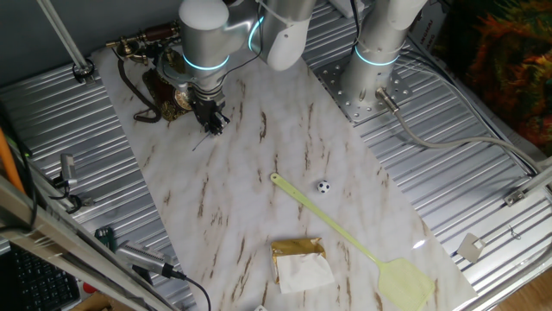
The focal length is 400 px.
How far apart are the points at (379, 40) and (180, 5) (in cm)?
51.7
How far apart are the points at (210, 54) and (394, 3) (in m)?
0.426
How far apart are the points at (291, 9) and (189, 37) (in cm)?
21.2
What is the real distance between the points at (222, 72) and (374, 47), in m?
0.414
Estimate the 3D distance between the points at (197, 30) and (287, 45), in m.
0.179
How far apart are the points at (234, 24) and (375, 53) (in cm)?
43.6
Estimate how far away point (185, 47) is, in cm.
83.4
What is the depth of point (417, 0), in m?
0.905
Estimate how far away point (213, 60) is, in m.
0.844
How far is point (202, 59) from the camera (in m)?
0.833
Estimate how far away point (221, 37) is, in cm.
80.0
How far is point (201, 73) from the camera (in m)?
0.875
